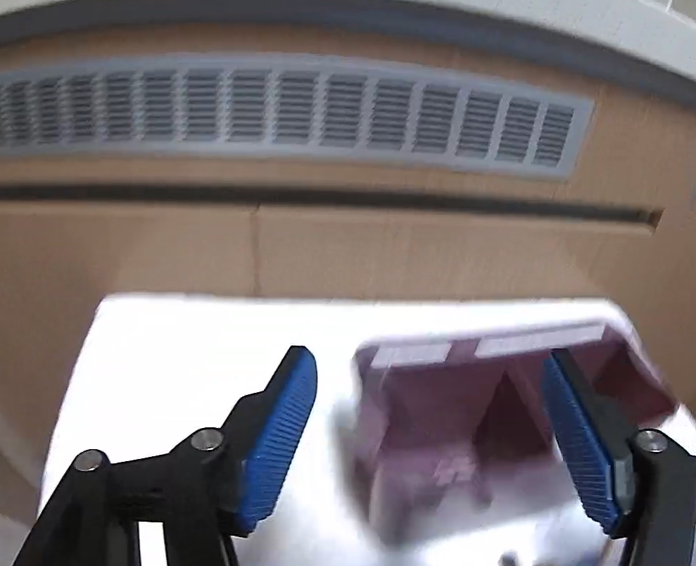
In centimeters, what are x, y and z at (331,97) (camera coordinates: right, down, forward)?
(-1.6, -13.9, 30.8)

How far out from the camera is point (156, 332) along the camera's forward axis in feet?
1.195

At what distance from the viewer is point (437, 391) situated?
0.806 ft

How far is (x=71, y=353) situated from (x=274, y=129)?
37.9 cm

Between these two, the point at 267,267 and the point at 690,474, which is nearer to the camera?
the point at 690,474

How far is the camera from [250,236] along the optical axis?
14.94 inches

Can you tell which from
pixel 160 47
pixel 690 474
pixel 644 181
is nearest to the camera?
pixel 690 474

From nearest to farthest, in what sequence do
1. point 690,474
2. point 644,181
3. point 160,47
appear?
point 690,474 < point 160,47 < point 644,181

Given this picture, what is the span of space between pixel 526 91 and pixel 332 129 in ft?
0.538

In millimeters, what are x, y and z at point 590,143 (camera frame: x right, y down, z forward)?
(222, -128, 341)

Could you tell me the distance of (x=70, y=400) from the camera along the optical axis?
0.290 metres

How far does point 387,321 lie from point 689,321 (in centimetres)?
50.7

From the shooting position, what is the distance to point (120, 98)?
291mm

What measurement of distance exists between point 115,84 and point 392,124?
23.0 centimetres

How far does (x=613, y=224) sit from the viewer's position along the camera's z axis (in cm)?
40.8

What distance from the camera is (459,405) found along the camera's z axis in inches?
10.17

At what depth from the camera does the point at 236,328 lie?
0.383m

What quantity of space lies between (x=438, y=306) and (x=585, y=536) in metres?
0.266

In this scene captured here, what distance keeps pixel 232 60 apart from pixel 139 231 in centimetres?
17.6

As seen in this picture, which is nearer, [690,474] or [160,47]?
[690,474]

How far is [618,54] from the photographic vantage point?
287 millimetres

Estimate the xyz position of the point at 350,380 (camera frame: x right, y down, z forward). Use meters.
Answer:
(0.000, 0.079, 0.347)

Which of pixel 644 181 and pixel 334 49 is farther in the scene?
pixel 644 181
